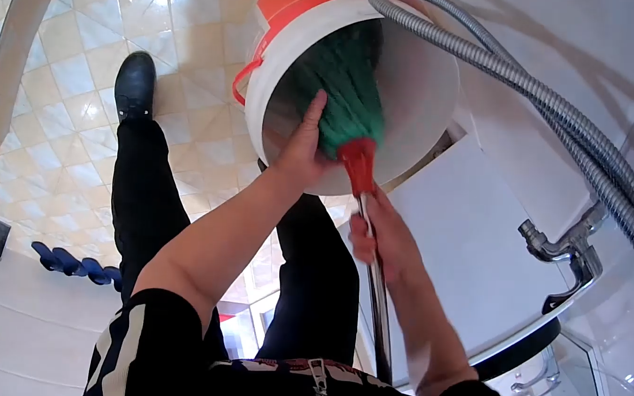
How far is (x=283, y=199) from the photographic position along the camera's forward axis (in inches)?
14.15

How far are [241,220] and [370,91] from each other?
10.70 inches

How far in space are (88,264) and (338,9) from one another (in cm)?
134.4

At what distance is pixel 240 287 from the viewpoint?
1.976m

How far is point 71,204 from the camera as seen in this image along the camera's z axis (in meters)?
0.710

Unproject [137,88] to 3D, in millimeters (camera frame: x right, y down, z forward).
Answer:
(-377, -227, 496)

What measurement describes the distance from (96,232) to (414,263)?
1.068 meters

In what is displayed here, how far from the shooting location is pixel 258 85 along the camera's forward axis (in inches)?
12.37

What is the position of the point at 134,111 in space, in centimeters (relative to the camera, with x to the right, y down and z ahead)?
(-38.5, -17.9, 51.0)

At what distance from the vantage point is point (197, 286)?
0.265 m

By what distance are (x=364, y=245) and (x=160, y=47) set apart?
0.552 meters

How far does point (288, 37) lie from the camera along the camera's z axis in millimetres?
283

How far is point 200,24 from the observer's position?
0.487 metres

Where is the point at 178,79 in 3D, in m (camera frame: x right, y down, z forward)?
(-0.314, -0.267, 0.568)

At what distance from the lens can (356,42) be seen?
0.444 meters

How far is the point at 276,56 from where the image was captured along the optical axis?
288mm

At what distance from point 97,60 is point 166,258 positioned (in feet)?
1.678

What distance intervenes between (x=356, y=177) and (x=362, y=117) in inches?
3.21
